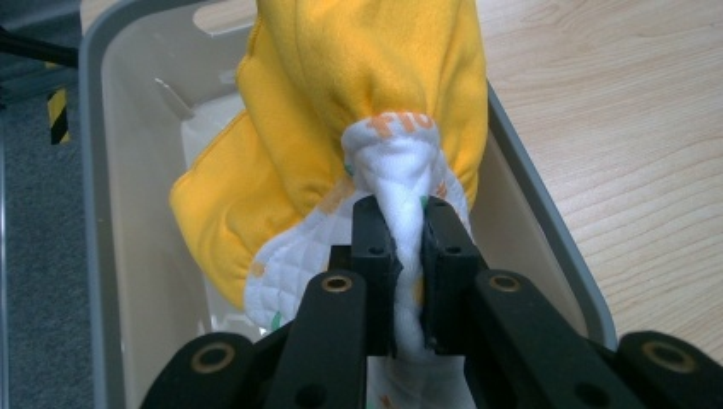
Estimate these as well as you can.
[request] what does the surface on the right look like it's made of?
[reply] it looks like light wood or a wood-effect laminate.
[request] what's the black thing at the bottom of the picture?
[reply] it's a robotic gripper with two jaws.
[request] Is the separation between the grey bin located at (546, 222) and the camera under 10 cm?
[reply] Nope
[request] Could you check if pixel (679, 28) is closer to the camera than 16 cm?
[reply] Nope
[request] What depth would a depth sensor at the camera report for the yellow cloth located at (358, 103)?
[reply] 9 cm
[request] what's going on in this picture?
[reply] a black gripper is pinching a yellow and white piece of fabric over a plastic bin on a table.
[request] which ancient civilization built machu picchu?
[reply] the inca built it.
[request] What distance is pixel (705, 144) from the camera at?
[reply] 26 cm
